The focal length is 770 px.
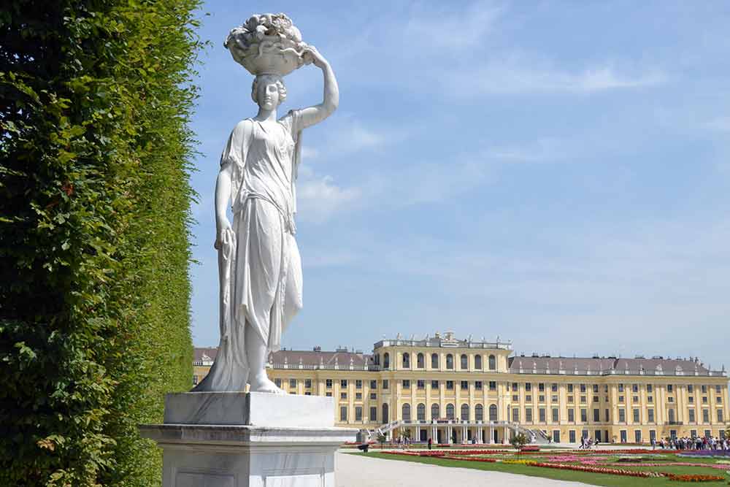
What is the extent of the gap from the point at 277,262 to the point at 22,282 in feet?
5.91

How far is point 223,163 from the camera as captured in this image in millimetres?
5336

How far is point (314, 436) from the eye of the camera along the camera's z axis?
15.9 ft

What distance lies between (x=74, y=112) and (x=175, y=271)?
26.1ft

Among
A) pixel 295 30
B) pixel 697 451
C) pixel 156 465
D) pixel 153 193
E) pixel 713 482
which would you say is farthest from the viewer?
pixel 697 451

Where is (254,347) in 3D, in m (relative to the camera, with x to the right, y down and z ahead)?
(-0.74, 0.69, 5.13)

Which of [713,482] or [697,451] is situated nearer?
[713,482]

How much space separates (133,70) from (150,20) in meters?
0.55

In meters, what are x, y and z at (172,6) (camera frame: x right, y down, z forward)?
(-2.13, -2.63, 8.55)

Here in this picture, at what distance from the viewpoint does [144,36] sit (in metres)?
6.62

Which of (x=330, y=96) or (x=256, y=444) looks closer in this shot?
(x=256, y=444)

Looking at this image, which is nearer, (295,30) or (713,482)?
(295,30)

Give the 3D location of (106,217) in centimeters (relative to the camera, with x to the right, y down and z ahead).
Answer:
(-198, -20, 591)

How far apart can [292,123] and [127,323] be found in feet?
10.5

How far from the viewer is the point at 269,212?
17.1 feet

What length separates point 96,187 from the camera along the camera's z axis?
574cm

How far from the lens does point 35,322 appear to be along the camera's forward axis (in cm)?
556

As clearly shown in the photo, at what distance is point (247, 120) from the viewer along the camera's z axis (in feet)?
17.8

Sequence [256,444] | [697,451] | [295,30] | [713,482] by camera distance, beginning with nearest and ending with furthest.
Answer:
[256,444] → [295,30] → [713,482] → [697,451]

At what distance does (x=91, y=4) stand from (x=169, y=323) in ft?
28.5

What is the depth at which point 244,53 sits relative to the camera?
17.8 ft

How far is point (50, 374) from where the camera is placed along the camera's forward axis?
548 centimetres

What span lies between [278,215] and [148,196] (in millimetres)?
3803
